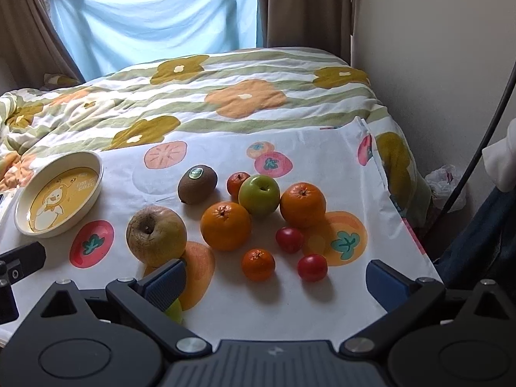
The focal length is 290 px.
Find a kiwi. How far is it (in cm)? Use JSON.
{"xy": [197, 184], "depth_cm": 37.4}
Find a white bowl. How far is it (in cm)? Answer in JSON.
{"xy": [63, 191], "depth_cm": 40.7}
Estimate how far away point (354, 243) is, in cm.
33.9
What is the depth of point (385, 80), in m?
1.129
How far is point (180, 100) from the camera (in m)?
0.960
